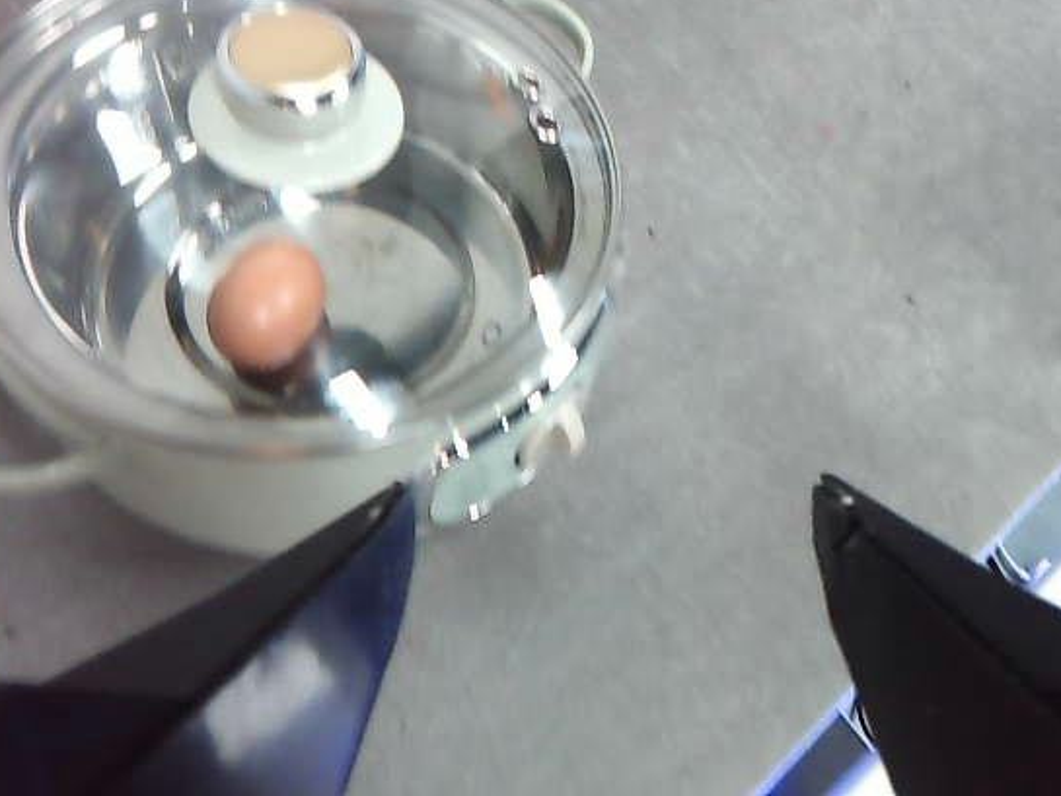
Which side, left or right, should the arm veer to deliberately nudge the egg seen at (263,310)?
Options: left | right
-> left
If the robot kept only the right half of the image, would the part of the pot seen at (217,96) still be visible?
Options: yes | no
-> no
Hit the egg seen at (263,310) from its left side, as seen in the image: would it move toward the picture's middle?
Options: no | yes
-> yes
In a horizontally flipped, selfie-style version of this photo, is the pot seen at (217,96) on the right or left?
Options: right | left
-> right
